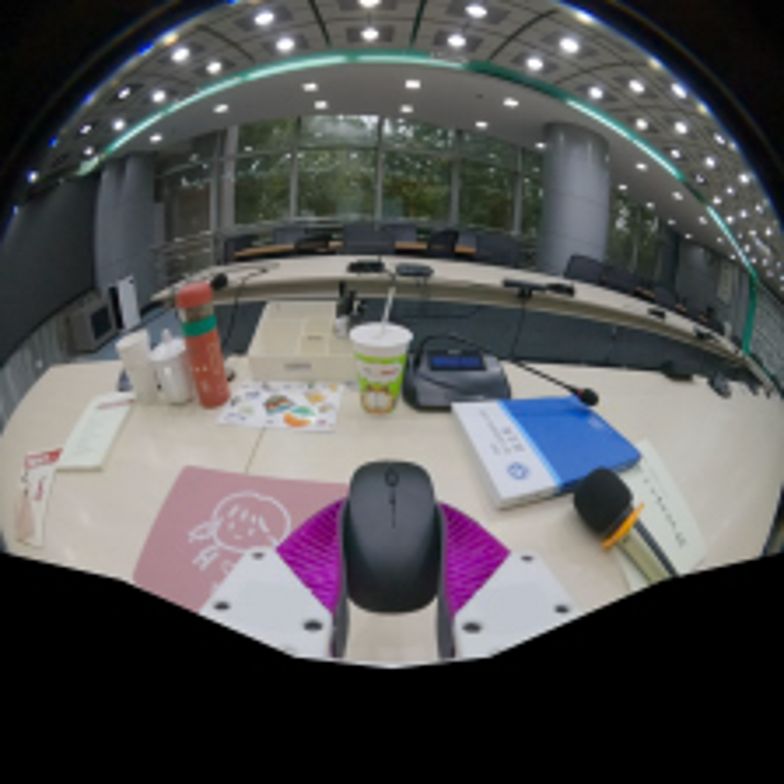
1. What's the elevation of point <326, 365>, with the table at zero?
37 millimeters
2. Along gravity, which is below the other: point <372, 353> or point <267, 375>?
Point <267, 375>
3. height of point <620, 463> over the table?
31 millimeters
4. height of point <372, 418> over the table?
0 millimeters
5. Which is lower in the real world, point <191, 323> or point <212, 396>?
Point <212, 396>
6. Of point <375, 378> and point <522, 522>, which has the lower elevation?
Point <522, 522>
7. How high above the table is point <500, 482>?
27 millimeters
